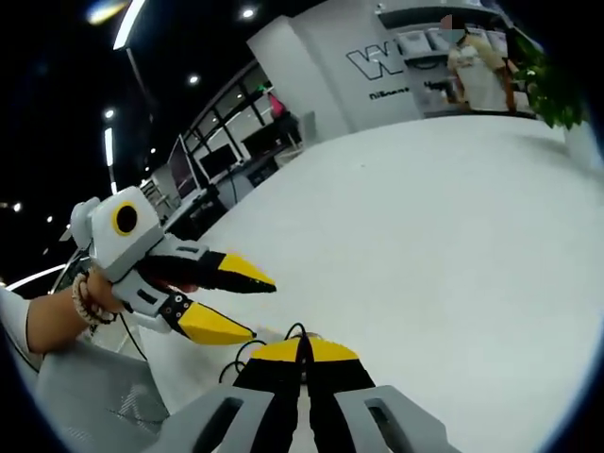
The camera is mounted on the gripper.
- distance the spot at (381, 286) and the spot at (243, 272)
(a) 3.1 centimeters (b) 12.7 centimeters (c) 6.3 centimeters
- b
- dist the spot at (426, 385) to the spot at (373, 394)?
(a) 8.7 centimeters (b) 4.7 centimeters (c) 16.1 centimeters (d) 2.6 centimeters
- a
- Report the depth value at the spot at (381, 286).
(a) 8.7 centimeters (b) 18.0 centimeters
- b
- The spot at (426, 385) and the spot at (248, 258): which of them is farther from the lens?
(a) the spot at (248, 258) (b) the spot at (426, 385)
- a
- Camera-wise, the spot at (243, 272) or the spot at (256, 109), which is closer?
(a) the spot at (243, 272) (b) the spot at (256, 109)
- a
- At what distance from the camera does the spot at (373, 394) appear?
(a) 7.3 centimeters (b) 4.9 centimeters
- b
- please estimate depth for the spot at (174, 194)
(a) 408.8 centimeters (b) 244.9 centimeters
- a
